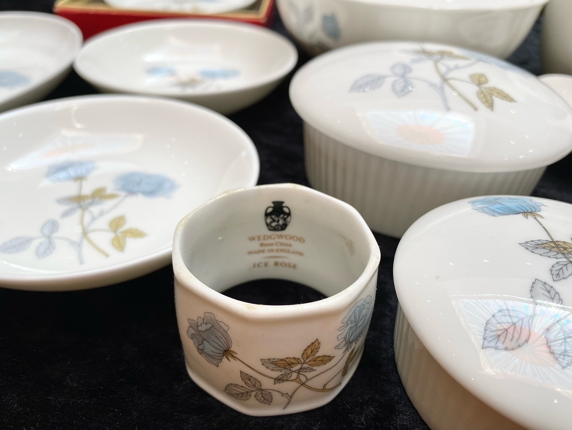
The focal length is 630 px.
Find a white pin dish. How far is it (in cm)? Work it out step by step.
Location: (188, 60)
Opposite edges: (77, 59), (295, 64)
Span in pixels = sqrt((295 - 77)^2 + (64 - 59)^2) = 218 px
Actual span ≈ 9.9 cm
Depth = focal length * actual span / span in pixels = 630 * 9.9 / 218 = 28.6 cm
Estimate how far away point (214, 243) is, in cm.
16.7
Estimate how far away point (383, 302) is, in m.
0.18
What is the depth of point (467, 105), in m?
0.18
